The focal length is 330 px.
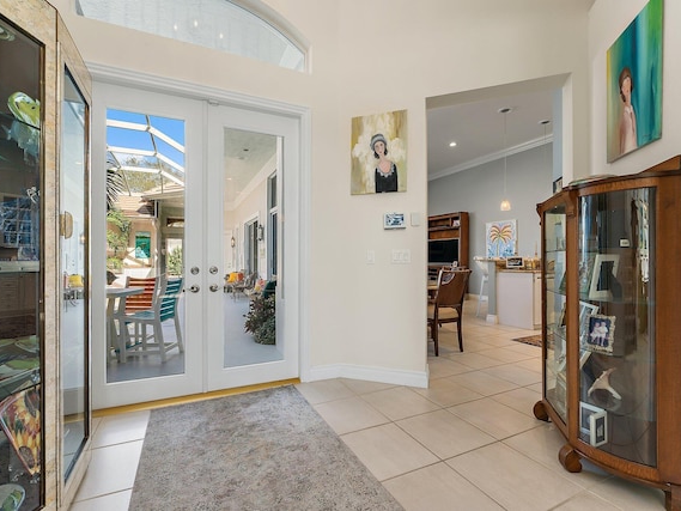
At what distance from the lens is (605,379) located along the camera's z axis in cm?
180

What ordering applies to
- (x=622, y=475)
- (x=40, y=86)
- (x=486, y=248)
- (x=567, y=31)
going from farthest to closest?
1. (x=486, y=248)
2. (x=567, y=31)
3. (x=622, y=475)
4. (x=40, y=86)

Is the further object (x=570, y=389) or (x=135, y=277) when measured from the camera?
(x=135, y=277)

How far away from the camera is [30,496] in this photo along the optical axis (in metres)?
1.17

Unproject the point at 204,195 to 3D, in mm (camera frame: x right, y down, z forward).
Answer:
(-1123, -491, 2625)

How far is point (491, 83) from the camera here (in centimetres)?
276

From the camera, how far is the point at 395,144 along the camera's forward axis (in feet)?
9.69

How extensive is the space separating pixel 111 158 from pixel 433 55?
2.77 metres

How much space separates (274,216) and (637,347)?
2.63m

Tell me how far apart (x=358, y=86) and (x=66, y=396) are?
3161mm

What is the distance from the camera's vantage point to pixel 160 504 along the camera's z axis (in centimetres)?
147

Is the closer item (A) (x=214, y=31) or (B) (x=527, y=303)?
(A) (x=214, y=31)

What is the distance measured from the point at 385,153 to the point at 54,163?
2391mm

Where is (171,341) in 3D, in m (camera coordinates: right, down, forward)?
(-1.37, 0.70, 2.59)

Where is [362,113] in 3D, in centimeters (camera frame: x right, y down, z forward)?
(19, -133, 306)

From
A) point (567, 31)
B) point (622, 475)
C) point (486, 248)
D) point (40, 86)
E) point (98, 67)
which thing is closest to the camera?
point (40, 86)

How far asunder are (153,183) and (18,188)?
4.70 feet

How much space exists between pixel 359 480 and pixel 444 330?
3910 mm

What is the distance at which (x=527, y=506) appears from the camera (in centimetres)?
154

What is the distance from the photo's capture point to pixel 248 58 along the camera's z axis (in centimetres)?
273

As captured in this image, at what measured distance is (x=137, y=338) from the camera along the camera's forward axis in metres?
2.50

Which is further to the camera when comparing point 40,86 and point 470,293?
point 470,293

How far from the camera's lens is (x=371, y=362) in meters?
3.05
